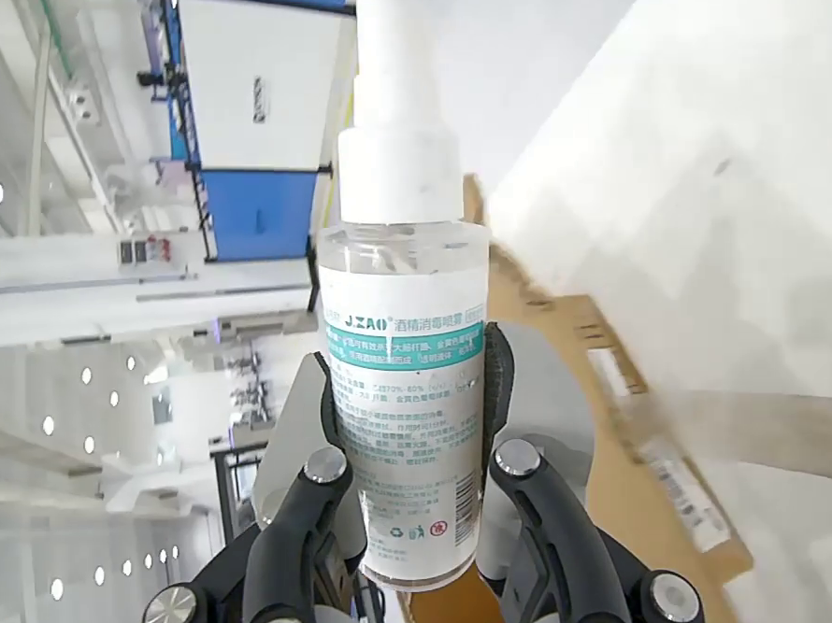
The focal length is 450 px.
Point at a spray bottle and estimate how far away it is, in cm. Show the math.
Position in the image: (402, 268)
Opposite edges: (319, 282), (486, 288)
Size in the image = √((486 − 319)² + (288 − 282)²) = 167 px
Actual size ≈ 3.6 cm
Distance = focal length × actual size ÷ size in the image = 450 × 3.6 ÷ 167 = 9.7 cm
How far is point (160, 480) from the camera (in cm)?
514.6
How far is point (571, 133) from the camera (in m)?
0.391
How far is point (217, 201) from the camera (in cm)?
368.6
